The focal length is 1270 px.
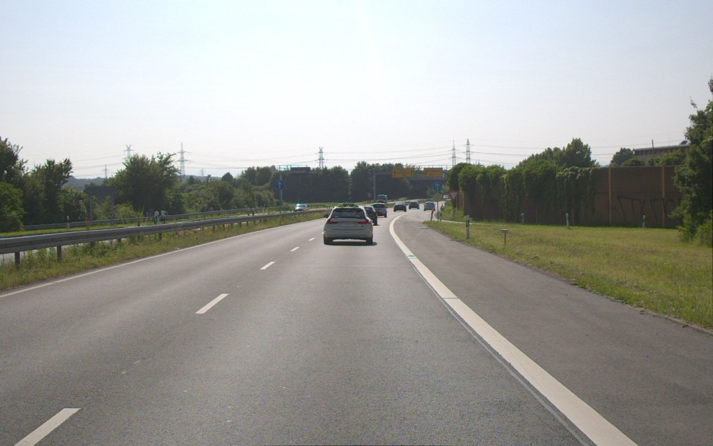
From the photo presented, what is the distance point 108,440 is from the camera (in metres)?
8.37

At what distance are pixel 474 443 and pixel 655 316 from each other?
10014mm

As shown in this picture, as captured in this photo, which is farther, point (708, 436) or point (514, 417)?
point (514, 417)

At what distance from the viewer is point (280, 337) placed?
14.9 m

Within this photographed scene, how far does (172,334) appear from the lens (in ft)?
49.8

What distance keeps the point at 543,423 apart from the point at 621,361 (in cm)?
381

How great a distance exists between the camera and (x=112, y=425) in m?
8.88

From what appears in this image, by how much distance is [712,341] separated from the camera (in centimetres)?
1472

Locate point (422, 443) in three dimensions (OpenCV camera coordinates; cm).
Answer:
(44, 146, 831)

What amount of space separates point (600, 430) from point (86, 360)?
19.1 feet

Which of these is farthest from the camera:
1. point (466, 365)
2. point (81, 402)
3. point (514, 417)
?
point (466, 365)

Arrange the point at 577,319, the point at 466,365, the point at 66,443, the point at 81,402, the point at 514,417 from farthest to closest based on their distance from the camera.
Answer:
the point at 577,319, the point at 466,365, the point at 81,402, the point at 514,417, the point at 66,443

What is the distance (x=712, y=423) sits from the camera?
912 centimetres

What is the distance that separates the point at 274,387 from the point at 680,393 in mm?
3421

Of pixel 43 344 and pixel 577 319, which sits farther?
pixel 577 319

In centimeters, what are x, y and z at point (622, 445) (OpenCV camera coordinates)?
(174, 146, 825)

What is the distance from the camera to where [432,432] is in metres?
8.68

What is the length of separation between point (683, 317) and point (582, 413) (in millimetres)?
7628

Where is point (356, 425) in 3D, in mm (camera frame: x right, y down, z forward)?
(18, 1449, 8994)

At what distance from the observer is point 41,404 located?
9848 mm

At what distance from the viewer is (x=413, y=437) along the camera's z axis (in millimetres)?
8542

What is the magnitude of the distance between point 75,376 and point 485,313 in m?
8.18
